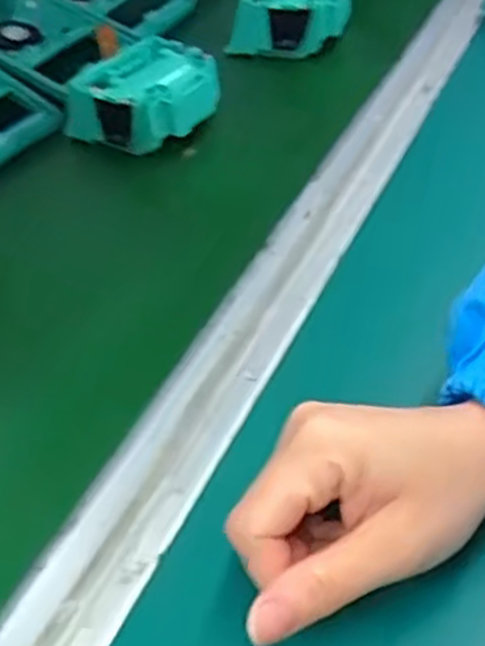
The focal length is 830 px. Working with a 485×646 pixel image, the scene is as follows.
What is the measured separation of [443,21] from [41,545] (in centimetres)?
59.0

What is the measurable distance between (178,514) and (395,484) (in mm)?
101

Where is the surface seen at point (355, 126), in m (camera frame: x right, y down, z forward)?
(0.071, -0.121, 0.506)

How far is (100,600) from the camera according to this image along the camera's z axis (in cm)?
29.7

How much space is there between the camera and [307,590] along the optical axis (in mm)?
244

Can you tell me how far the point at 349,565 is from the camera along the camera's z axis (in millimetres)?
246

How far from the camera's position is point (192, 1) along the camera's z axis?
2.174 feet

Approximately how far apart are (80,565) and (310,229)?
0.695 feet

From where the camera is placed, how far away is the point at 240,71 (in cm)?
59.2

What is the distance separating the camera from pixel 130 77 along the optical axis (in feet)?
1.673

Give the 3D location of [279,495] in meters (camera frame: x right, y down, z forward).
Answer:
(0.012, 0.053, 0.254)

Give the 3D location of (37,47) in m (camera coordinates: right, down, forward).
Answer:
(-0.136, -0.187, 0.597)

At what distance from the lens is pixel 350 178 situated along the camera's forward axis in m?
0.463

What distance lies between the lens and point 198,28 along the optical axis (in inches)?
26.39

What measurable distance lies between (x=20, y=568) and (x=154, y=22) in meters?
0.514

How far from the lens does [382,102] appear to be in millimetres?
526
